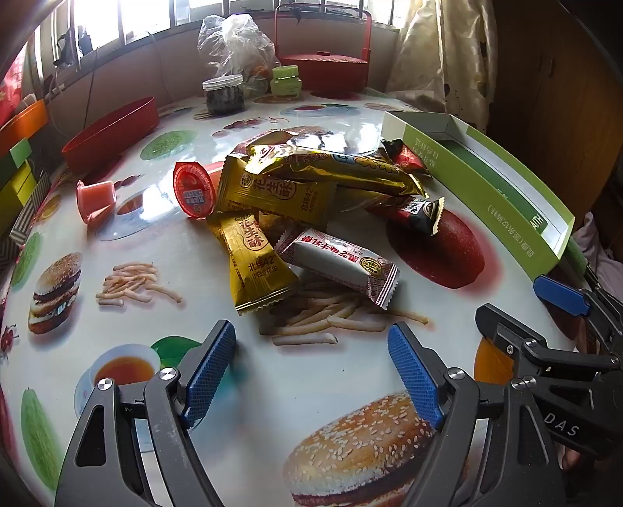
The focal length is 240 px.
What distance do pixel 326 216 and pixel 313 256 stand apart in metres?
0.04

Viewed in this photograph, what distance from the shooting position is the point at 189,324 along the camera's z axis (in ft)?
0.40

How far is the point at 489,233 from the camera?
170mm

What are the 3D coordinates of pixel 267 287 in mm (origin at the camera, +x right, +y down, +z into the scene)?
(-22, 13, 125)

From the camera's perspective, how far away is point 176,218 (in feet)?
0.56

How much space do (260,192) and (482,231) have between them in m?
0.19

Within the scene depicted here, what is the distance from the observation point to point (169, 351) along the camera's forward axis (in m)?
0.11

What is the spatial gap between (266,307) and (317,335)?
3.2cm

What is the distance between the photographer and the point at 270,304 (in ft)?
0.43

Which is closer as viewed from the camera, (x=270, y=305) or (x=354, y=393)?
(x=354, y=393)

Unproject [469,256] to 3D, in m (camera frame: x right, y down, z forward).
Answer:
(0.122, -0.004, 0.154)

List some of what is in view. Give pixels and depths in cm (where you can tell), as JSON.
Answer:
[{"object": "white-and-red packet", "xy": [343, 265], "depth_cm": 12.5}, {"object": "plastic bag", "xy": [233, 42]}, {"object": "green jar", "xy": [286, 79], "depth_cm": 33.9}, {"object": "red handled basket", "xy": [322, 58], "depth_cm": 36.9}, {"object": "dark jar", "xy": [224, 95], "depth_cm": 30.7}, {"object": "red oval tray", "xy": [113, 132]}]

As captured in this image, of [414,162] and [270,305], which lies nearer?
[270,305]

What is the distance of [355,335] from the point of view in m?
0.12

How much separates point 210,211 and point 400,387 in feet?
0.54

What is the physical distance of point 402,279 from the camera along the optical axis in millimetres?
142

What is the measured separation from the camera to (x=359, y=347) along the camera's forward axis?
0.12m

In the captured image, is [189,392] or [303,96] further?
[303,96]
